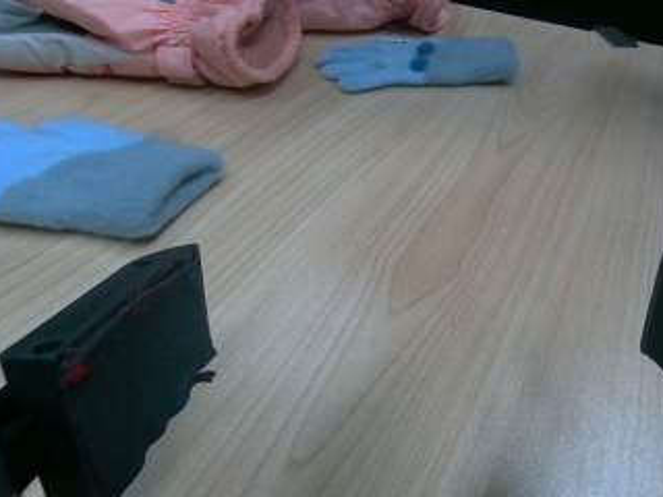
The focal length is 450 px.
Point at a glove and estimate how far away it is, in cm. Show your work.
Location: (442, 61)
Opposite edges: (322, 67), (514, 55)
Size in the image = √((514 − 322)² + (67 − 55)²) = 192 px
True size ≈ 12.6 cm
Depth = focal length × true size ÷ size in the image = 450 × 12.6 ÷ 192 = 29.5 cm
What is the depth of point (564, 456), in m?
0.124
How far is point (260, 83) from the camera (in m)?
0.284
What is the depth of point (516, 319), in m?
0.157
